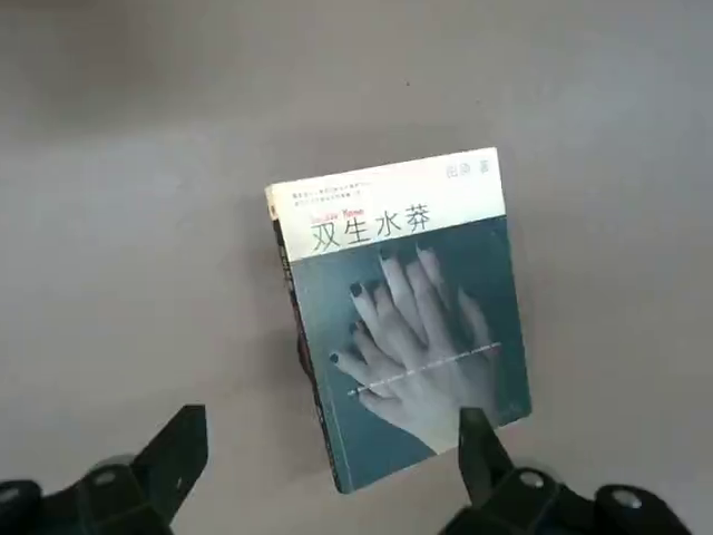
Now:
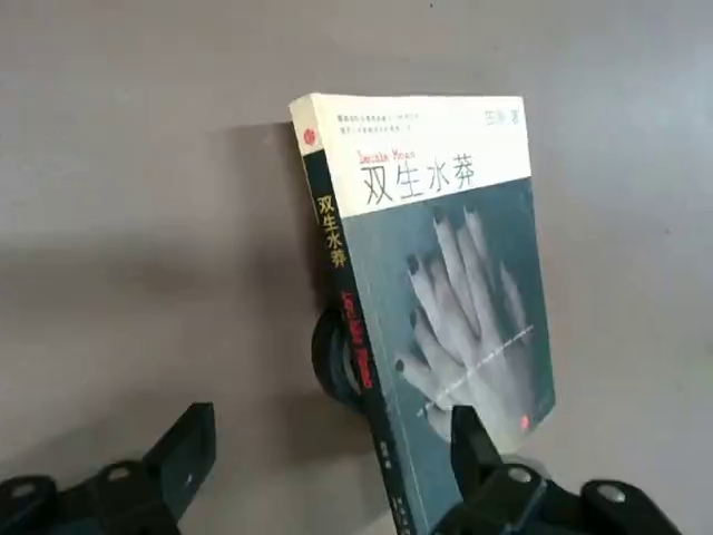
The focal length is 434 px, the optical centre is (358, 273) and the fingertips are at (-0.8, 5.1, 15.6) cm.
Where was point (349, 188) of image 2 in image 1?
[298, 241]
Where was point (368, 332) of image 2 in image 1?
[306, 334]
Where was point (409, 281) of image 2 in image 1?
[351, 301]
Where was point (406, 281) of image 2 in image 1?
[347, 301]
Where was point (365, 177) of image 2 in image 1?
[315, 232]
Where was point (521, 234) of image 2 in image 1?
[489, 264]
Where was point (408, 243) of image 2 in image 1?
[352, 275]
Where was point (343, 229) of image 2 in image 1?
[290, 268]
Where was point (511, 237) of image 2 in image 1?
[476, 267]
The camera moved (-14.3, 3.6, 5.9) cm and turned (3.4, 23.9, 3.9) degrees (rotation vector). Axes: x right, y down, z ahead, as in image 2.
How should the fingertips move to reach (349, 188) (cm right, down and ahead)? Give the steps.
Same point in image 1: (298, 241)
Lens distortion: small
Corrected for the turn = (298, 241) rotated by (-3.4, -23.9, -3.9) degrees = (88, 276)
Shift in x = 88 - 349 = -261 px
Pixels from centre = 88 - 358 = -270 px
Depth = (focal length * move right - pixels from centre * move ahead) / shift = (434 * (-14.3) - (-270) * 5.9) / (-261) = (-6206.2 - (-1593)) / (-261) = -4613.2 / (-261) = 17.7 cm
Right of the camera = (x - centre x) * depth / focal length = (349 - 358) * 17.7 / 434 = -0.4 cm
Down from the camera = (y - centre y) * depth / focal length = (188 - 273) * 17.7 / 434 = -3.5 cm
Offset = (right, down, depth) - fingertips = (-0.4, -3.5, 17.7) - (-0.8, 5.1, 15.6) = (0.4, -8.6, 2.1) cm
Is that point where the fingertips would close? no
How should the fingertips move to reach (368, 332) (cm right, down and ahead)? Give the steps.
Same point in image 1: (306, 334)
Lens distortion: small
Corrected for the turn = (306, 334) rotated by (-3.4, -23.9, -3.9) degrees = (105, 383)
Shift in x = 105 - 368 = -263 px
Pixels from centre = 105 - 358 = -253 px
Depth = (focal length * move right - pixels from centre * move ahead) / shift = (434 * (-14.3) - (-253) * 5.9) / (-263) = (-6206.2 - (-1492.7)) / (-263) = -4713.5 / (-263) = 17.9 cm
Right of the camera = (x - centre x) * depth / focal length = (368 - 358) * 17.9 / 434 = 0.4 cm
Down from the camera = (y - centre y) * depth / focal length = (332 - 273) * 17.9 / 434 = 2.4 cm
Offset = (right, down, depth) - fingertips = (0.4, 2.4, 17.9) - (-0.8, 5.1, 15.6) = (1.2, -2.7, 2.3) cm
Is that point where the fingertips would close? no
